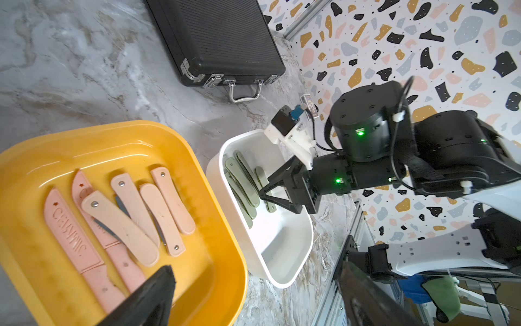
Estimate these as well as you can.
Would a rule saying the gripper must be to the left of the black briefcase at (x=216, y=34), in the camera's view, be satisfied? no
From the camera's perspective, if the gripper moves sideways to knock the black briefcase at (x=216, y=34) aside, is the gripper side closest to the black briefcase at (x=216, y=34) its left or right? left
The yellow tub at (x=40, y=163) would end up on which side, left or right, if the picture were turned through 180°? right
